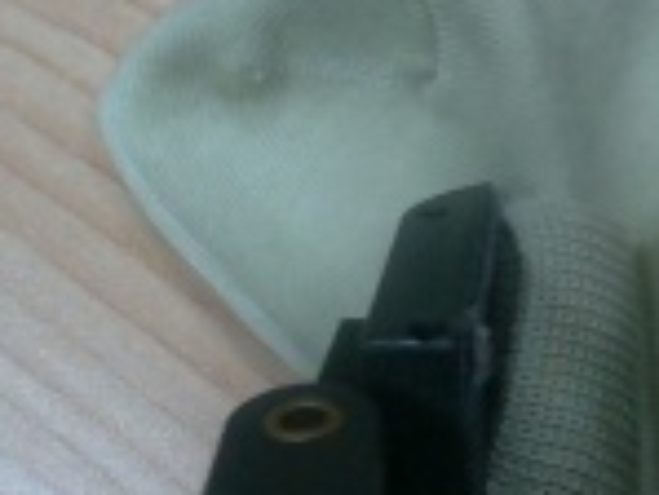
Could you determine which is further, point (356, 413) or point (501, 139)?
point (501, 139)

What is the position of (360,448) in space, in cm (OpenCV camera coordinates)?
(0.2, 1.4, 6.7)

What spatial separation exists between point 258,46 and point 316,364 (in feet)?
0.114

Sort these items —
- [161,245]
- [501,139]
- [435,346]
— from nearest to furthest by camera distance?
[435,346]
[501,139]
[161,245]

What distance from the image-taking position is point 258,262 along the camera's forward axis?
10.2cm

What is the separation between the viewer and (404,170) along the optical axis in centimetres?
10.1

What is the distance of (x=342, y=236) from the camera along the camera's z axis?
100 mm

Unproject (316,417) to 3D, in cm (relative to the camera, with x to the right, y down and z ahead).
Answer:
(-0.1, 1.2, 7.2)

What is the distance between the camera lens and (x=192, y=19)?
0.355 feet

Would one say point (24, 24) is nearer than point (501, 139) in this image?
No

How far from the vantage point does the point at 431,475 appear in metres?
0.073

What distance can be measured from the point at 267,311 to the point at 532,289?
3.0 cm

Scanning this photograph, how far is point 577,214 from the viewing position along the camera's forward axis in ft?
0.305

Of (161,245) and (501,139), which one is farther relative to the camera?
(161,245)

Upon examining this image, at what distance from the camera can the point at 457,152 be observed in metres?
0.100

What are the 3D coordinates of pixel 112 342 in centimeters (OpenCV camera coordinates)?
(-2.4, 1.1, 11.9)

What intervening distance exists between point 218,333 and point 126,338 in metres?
0.011

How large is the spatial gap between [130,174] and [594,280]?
6.1 centimetres

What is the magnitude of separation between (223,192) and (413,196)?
20 mm

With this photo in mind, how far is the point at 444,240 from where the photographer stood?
85 mm

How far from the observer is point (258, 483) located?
0.065 meters

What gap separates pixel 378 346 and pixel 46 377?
0.060 meters

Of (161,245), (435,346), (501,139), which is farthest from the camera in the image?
(161,245)
